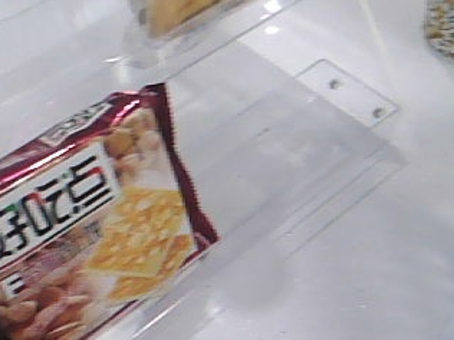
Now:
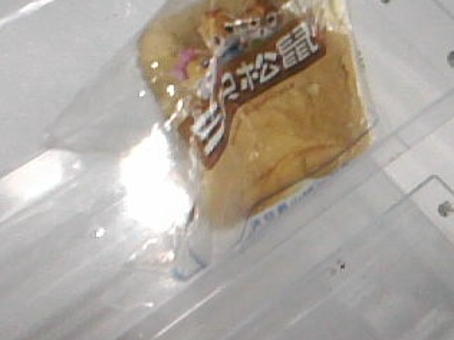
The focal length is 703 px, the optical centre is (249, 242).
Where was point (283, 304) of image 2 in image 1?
[227, 155]
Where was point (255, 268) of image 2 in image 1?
[205, 136]
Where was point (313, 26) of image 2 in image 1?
out of view
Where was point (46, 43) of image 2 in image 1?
[52, 23]
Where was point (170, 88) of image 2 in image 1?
out of view
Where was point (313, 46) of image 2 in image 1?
out of view
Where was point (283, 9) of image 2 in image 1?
out of view
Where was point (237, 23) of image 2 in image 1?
out of view
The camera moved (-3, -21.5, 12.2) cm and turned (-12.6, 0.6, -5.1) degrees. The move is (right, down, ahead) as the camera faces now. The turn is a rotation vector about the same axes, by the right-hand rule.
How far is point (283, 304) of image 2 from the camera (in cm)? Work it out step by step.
In image 1: (227, 155)
Lens distortion: small
Corrected for the turn = (227, 155) rotated by (12.6, -0.6, 5.1) degrees = (234, -11)
Disparity in y = -11 - 304 = -315 px
Pixels from centre = -11 - 242 = -253 px
Depth = (focal length * move down - pixels from centre * move ahead) / disparity = (703 * (-21.5) - (-253) * 12.2) / (-315) = (-15114.5 - (-3086.6)) / (-315) = -12027.9 / (-315) = 38.2 cm
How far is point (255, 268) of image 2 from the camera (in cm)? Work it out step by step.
In image 1: (205, 136)
Lens distortion: small
Corrected for the turn = (205, 136) rotated by (12.6, -0.6, 5.1) degrees = (212, -34)
Disparity in y = -34 - 268 = -302 px
Pixels from centre = -34 - 242 = -276 px
Depth = (focal length * move down - pixels from centre * move ahead) / disparity = (703 * (-21.5) - (-276) * 12.2) / (-302) = (-15114.5 - (-3367.2)) / (-302) = -11747.3 / (-302) = 38.9 cm
